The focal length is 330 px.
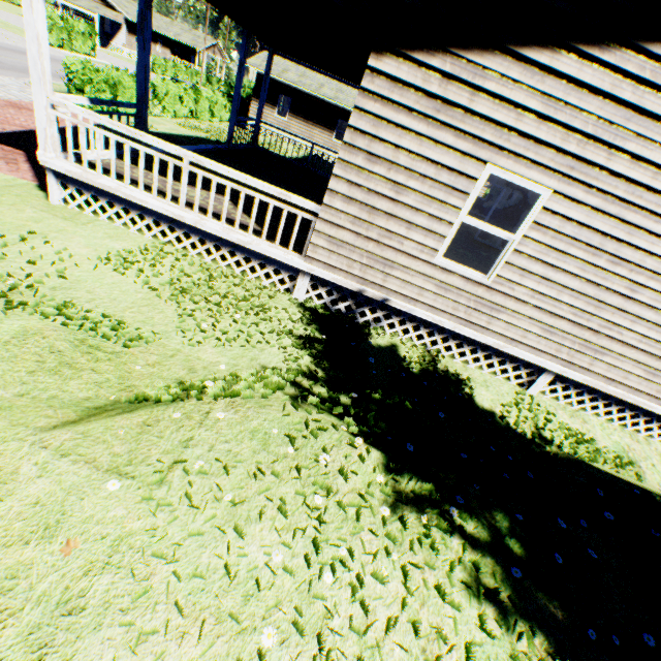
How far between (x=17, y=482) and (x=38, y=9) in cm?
665

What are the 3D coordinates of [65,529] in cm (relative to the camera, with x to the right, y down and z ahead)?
(-163, 123, 204)

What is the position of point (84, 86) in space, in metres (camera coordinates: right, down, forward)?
(-11.05, -10.95, 14.82)

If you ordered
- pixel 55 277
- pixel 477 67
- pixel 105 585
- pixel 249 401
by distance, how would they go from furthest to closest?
pixel 55 277, pixel 477 67, pixel 249 401, pixel 105 585

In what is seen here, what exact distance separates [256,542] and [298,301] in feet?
15.2

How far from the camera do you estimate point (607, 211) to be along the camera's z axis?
482cm

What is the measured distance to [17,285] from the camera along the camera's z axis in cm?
361

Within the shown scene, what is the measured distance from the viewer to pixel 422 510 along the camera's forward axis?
2.90m

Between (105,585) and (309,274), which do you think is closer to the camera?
(105,585)

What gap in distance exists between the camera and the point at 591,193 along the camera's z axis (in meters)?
4.75

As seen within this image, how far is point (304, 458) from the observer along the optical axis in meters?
2.92

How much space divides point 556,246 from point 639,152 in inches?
56.7

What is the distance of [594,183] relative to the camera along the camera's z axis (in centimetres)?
468

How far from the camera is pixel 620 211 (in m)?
4.80

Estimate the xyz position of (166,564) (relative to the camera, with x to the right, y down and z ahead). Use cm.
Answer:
(-101, 144, 204)

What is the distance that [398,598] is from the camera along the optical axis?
7.51ft

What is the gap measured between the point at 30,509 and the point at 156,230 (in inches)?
212

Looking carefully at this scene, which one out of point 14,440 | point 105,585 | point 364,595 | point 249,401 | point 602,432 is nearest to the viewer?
point 105,585

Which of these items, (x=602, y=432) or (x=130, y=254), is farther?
(x=602, y=432)

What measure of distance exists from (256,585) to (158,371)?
269cm

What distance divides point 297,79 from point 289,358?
28244mm

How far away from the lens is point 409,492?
3000 millimetres

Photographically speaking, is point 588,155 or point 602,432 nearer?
point 588,155
